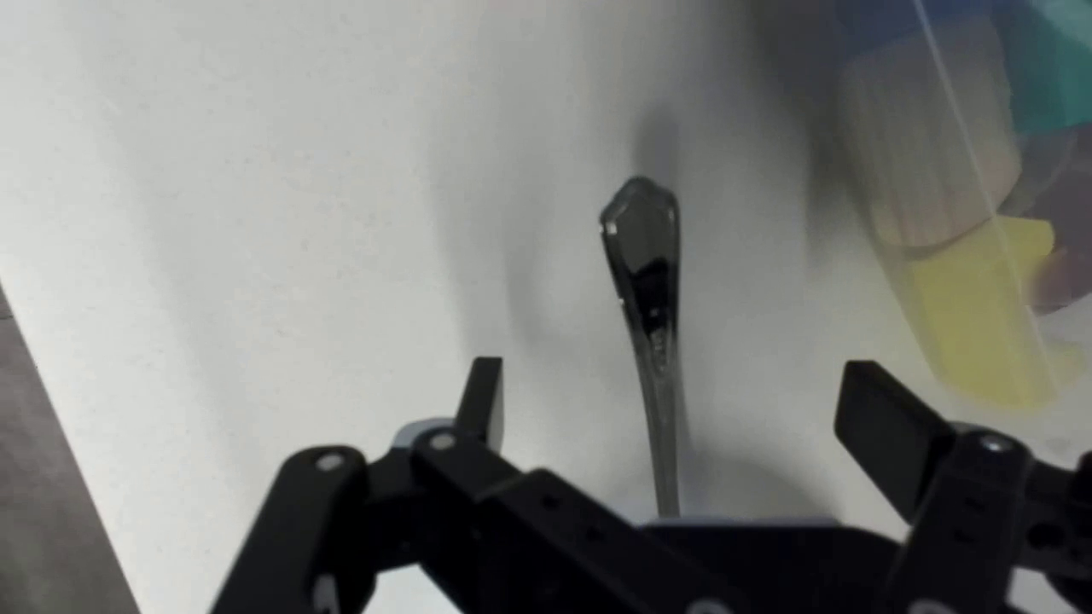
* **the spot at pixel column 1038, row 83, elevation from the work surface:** 1.7 cm
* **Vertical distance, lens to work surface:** 17.9 cm
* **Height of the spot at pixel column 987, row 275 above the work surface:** 2.1 cm
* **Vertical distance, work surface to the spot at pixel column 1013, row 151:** 1.5 cm
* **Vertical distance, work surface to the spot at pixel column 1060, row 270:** 1.5 cm
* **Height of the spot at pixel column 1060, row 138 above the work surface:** 1.8 cm
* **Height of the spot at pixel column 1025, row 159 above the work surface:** 1.6 cm
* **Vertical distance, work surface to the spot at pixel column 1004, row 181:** 1.6 cm
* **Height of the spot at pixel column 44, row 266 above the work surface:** 0.0 cm
